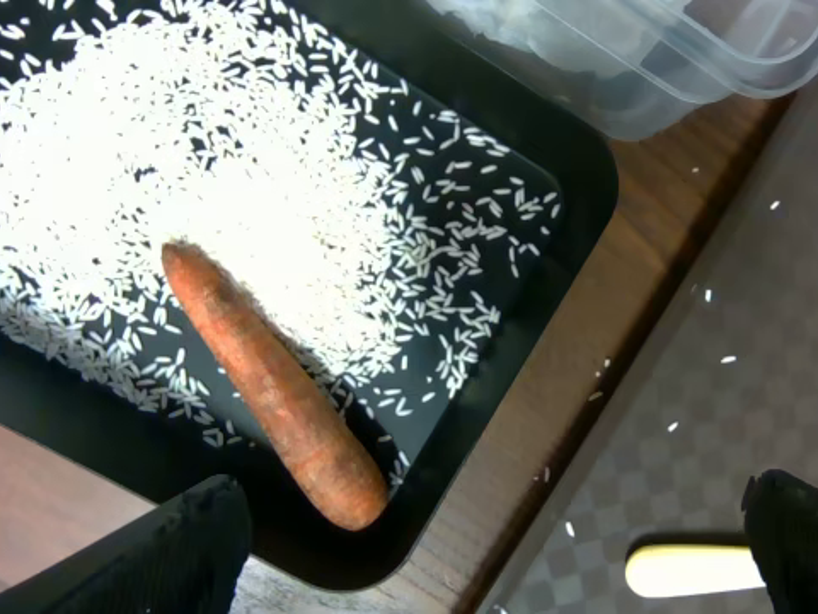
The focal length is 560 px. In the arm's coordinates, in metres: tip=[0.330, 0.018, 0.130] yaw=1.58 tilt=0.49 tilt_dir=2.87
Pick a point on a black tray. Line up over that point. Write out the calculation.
Black tray: pixel (33, 394)
Where the gripper would land: (442, 392)
Offset right in the image: about -0.147 m
Offset up in the image: about 0.001 m
Image right, in the arm's axes = (cos(yaw), sin(yaw)) = (cos(1.58), sin(1.58)) = (-0.009, 1.000)
Image up, in the arm's axes = (-sin(yaw), cos(yaw)) = (-1.000, -0.009)
Move = offset right * image right + offset up * image up = -0.147 * (-0.009, 1.000) + 0.001 * (-1.000, -0.009) = (0.000, -0.147) m
New position = tip + move = (0.330, 0.018) + (0.000, -0.147) = (0.330, -0.129) m
Length of the move = sqrt(0.000^2 + (-0.147)^2) = 0.147 m
Lined up already (within 0.02 m)? 0.147 >= 0.02, so no
